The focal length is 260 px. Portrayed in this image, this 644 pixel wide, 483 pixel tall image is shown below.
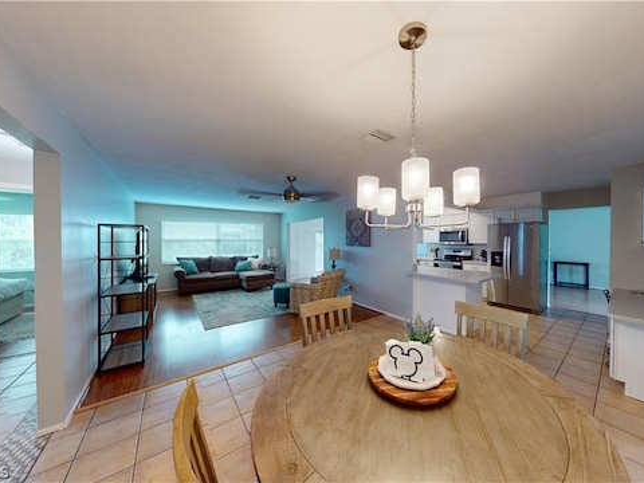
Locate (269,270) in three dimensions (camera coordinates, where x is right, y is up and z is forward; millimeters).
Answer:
(-1317, -789, 7502)

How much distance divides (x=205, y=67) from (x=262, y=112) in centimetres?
48

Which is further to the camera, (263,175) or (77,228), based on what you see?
(263,175)

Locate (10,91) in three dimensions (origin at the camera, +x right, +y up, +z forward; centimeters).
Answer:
(-150, 74, 154)

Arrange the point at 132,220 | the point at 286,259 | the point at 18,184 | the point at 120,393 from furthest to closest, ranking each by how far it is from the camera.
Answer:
the point at 286,259 → the point at 132,220 → the point at 18,184 → the point at 120,393

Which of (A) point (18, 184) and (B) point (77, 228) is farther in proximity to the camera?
(A) point (18, 184)

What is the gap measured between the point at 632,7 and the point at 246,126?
222 cm

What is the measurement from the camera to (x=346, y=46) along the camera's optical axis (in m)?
1.22

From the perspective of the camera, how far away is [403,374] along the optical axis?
1125mm

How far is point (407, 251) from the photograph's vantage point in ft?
13.6

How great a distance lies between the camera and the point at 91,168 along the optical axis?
2959 millimetres

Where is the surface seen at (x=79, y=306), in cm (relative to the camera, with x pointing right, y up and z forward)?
(-199, -55, 256)

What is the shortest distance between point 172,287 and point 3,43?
6.79 meters

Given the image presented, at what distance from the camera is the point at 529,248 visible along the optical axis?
4.20 m

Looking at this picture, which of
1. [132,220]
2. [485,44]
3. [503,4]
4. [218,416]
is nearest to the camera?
[503,4]

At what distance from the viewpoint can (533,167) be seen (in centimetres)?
275

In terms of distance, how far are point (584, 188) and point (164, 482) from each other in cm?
598

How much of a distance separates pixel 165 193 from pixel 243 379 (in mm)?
4354

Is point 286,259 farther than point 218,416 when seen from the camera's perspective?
Yes

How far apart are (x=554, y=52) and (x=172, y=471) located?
3103 mm

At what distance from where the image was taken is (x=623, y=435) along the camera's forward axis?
1.52 m

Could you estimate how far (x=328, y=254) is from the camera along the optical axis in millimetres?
5968

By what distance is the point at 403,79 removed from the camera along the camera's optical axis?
142 centimetres
